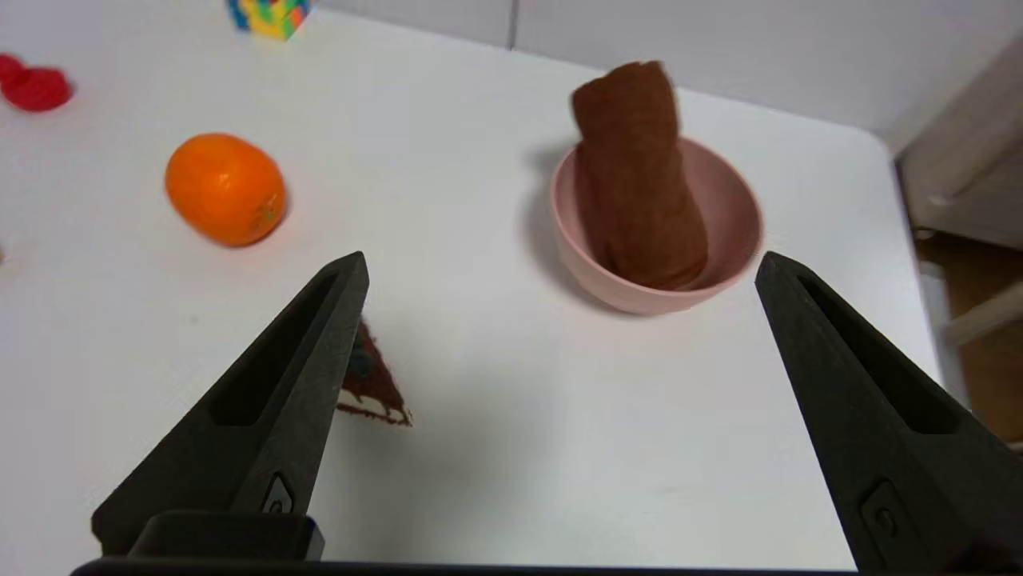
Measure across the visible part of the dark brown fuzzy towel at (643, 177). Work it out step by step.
True span ≈ 6.2 cm
Edge pixels: (590, 190), (681, 169)
Apparent span = √((681 - 590)² + (190 - 169)²) = 93 px
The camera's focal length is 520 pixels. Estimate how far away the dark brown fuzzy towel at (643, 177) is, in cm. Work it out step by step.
Depth = focal length · true span / apparent span = 520 · 6.2 / 93 = 34.7 cm
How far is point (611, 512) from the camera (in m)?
0.317
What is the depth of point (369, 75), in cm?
51.4
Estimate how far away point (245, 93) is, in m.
0.485
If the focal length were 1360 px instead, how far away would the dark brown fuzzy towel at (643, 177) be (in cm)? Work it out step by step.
Depth = focal length · true span / apparent span = 1360 · 6.2 / 93 = 90.7 cm
